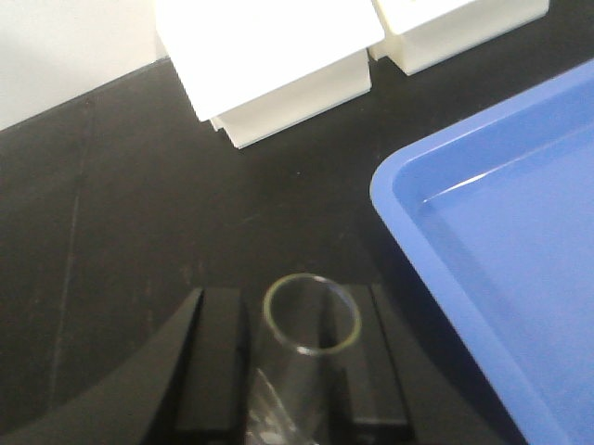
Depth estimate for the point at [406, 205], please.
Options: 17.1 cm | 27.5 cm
27.5 cm
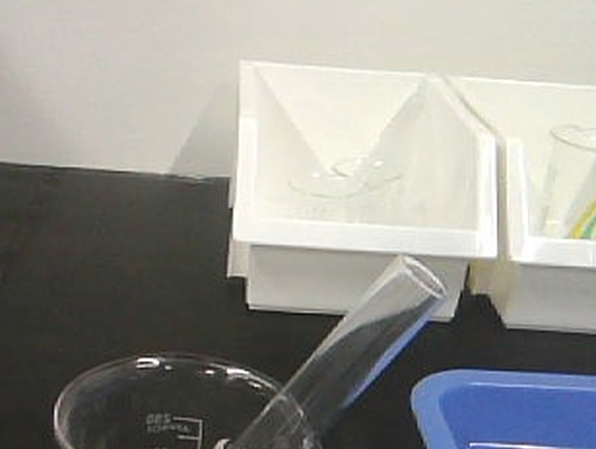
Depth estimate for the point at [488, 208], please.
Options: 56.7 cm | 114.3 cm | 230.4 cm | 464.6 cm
56.7 cm
